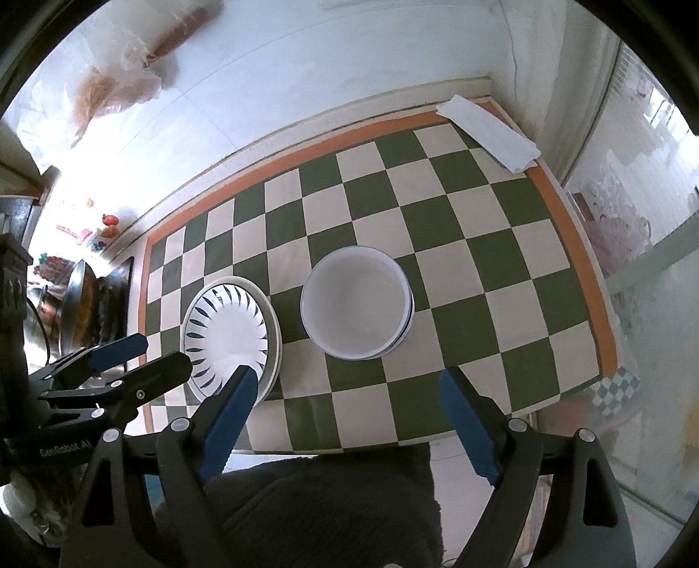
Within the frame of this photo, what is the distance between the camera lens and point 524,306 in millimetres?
293

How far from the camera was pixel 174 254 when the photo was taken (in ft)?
1.72

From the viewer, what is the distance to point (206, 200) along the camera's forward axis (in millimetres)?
531

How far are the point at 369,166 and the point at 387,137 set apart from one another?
74 millimetres

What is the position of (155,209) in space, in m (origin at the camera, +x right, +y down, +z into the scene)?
(-0.527, -0.232, 0.558)

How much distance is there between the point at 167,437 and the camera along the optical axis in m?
0.06

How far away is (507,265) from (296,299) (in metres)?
0.30

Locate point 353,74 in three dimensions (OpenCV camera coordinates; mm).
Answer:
(5, -404, 369)

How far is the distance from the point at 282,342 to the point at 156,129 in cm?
49.5

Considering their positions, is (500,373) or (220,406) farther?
(500,373)

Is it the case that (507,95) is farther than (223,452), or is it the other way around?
(507,95)

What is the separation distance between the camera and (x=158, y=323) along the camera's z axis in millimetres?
489

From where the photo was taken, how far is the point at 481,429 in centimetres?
7.4

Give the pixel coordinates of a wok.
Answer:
[78,301]

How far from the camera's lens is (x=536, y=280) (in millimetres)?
294

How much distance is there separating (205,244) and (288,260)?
21.8 cm

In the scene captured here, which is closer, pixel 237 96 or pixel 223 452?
pixel 223 452

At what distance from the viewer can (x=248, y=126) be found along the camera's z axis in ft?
1.44
